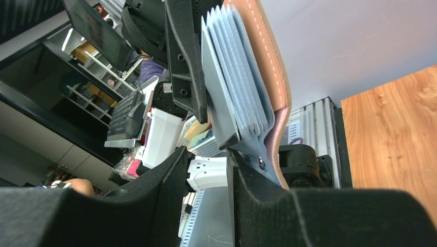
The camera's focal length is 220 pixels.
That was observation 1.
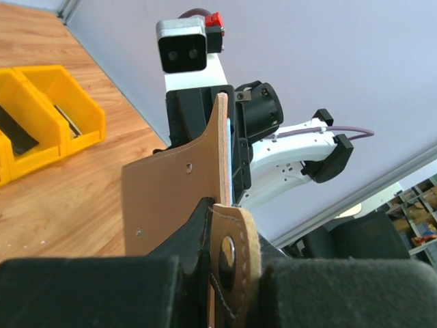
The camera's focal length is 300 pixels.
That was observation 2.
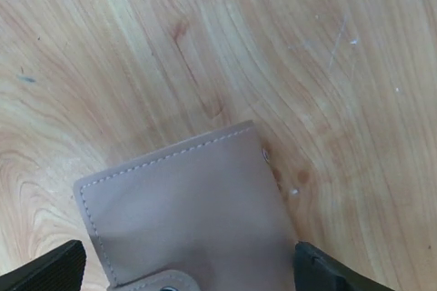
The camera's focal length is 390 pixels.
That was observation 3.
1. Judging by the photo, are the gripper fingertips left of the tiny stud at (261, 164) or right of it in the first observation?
left
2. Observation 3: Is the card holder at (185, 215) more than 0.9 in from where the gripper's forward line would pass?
no
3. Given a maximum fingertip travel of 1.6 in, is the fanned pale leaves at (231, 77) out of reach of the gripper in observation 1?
yes
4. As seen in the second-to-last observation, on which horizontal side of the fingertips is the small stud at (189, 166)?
left
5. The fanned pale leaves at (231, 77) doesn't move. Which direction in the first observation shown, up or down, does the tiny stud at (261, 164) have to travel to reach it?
up
